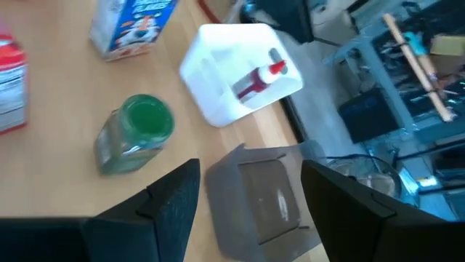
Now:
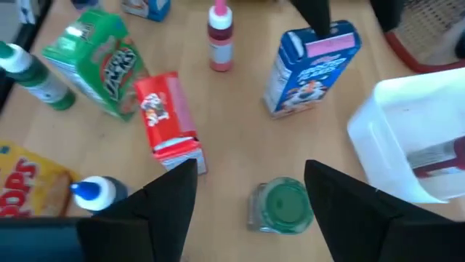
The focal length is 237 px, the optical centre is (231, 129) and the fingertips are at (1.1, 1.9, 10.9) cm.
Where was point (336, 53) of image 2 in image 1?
out of view
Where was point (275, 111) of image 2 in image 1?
[109, 51]
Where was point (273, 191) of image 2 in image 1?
[134, 107]
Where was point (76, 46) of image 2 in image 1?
out of view
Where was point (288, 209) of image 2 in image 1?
[152, 122]
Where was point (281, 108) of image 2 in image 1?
[115, 46]
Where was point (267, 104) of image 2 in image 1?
[98, 43]
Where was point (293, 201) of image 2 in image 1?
[155, 114]
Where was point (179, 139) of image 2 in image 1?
out of view
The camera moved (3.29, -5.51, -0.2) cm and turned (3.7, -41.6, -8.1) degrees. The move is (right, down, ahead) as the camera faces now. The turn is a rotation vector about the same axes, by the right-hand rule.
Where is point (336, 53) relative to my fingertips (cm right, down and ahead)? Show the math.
Same point in image 1: out of view, so can't triangulate
Estimated depth ≈ 23.8 cm
Right of the camera = (x - centre x) · depth / focal length = (336 - 231) · 23.8 / 237 = 10.5 cm
Down from the camera = (y - centre y) · depth / focal length = (53 - 129) · 23.8 / 237 = -7.6 cm
Offset = (right, down, depth) - fingertips = (10.5, -7.6, 23.8) - (1.1, 1.9, 10.9) = (9.4, -9.5, 12.9) cm
Between the fingers? no
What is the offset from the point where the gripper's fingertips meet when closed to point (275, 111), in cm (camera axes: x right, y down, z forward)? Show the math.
Same point in image 1: (109, 51)
Lens distortion: small
Corrected for the turn = (109, 51) rotated by (-3.7, 41.6, 8.1) degrees = (302, 70)
Parallax in y = 70 - 111 = -41 px
Pixels from centre = 70 - 129 = -59 px
Depth = (focal length · move down - pixels from centre · move ahead) / parallax = (237 · (-5.51) - (-59) · (-0.2)) / (-41) = (-1305.87 - 11.8) / (-41) = -1317.67 / (-41) = 32.1 cm
Right of the camera = (x - centre x) · depth / focal length = (275 - 231) · 32.1 / 237 = 6.0 cm
Down from the camera = (y - centre y) · depth / focal length = (111 - 129) · 32.1 / 237 = -2.4 cm
Offset = (right, down, depth) - fingertips = (6.0, -2.4, 32.1) - (1.1, 1.9, 10.9) = (4.9, -4.3, 21.2) cm
Between the fingers? no
